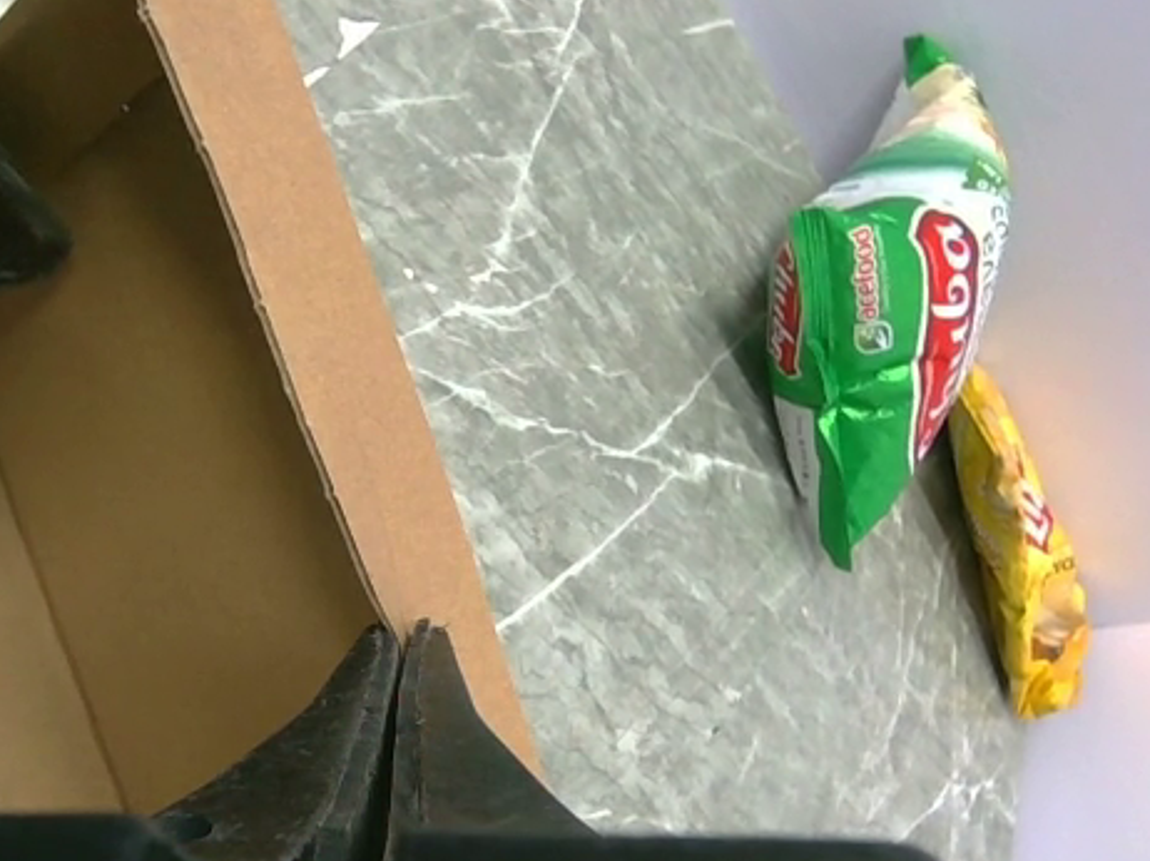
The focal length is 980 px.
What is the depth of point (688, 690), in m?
0.410
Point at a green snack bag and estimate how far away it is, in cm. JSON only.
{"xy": [864, 314], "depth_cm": 42.1}
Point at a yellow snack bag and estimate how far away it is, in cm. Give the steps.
Pixel: (1019, 536)
Endpoints: (979, 365), (1061, 709)
Size in pixels = sqrt((1061 - 979)^2 + (709 - 365)^2) = 354 px
Physical size ≈ 22.9 cm
Depth = focal length * physical size / size in pixels = 980 * 22.9 / 354 = 63.4 cm
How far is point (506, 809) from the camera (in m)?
0.080
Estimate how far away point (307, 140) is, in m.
0.157
